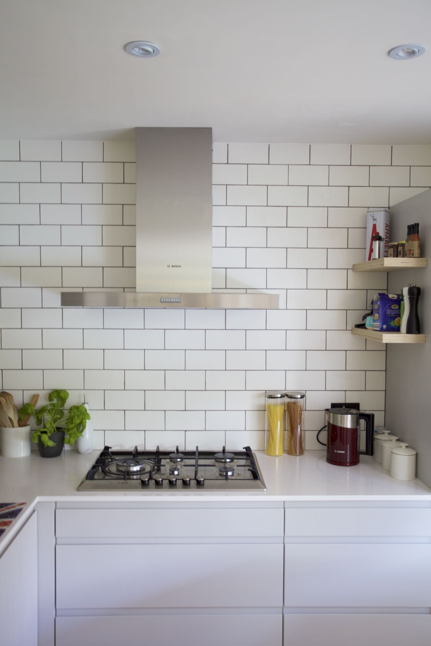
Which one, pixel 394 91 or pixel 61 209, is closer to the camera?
pixel 394 91

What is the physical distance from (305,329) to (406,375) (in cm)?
54

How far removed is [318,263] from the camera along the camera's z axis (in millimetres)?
2496

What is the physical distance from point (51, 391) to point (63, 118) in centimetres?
131

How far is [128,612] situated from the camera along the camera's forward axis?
6.41 ft

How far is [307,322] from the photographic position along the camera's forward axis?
2514mm

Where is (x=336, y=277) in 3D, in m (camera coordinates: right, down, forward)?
(0.62, -0.23, 2.50)

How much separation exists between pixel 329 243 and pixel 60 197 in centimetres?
139

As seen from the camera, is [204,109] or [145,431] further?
[145,431]

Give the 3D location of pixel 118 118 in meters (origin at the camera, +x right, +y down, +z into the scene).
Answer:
(-0.43, -0.90, 2.13)

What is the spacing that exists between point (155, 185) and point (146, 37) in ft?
2.53

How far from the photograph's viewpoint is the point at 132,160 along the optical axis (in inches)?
97.0

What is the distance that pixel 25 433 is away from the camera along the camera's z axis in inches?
94.7

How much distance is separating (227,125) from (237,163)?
273mm

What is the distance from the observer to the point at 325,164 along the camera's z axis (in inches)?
97.6

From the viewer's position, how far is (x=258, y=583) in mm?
1955

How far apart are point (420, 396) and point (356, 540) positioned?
2.16ft

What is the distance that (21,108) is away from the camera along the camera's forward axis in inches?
79.4

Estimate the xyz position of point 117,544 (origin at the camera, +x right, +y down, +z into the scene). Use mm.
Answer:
(-395, 890, 1947)

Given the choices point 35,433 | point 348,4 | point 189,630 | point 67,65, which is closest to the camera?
point 348,4

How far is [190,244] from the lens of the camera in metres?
2.18

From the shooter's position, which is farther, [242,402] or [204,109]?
[242,402]

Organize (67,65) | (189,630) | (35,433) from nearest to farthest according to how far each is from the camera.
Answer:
1. (67,65)
2. (189,630)
3. (35,433)
